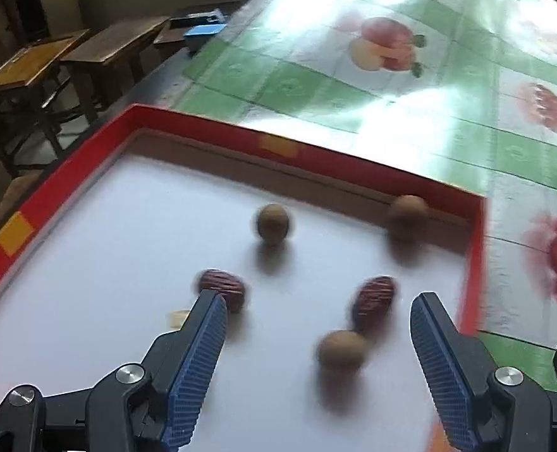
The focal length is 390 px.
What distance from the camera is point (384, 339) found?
0.575 feet

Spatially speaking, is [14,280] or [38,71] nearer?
[14,280]

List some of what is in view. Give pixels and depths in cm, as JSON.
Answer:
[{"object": "red-rimmed white tray", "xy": [474, 263], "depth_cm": 18.6}]

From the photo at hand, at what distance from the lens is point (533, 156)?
0.845ft

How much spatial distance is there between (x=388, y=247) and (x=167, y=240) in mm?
126

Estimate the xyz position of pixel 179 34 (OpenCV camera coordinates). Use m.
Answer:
(-0.324, -0.599, 1.101)

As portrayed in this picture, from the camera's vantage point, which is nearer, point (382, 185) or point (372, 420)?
point (372, 420)

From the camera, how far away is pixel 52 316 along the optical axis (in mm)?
190

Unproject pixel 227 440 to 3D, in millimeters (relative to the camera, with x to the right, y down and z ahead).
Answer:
(-23, 92, 149)

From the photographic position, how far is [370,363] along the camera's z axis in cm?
16.8

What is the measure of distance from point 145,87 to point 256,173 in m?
0.181

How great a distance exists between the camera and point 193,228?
22.5cm

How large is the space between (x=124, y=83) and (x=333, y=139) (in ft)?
4.292

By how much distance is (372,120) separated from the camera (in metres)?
0.295

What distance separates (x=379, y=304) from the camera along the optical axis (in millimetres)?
173

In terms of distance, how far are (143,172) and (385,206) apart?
0.538 ft

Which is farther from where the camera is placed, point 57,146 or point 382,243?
point 57,146

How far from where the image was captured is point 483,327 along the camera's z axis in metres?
0.178
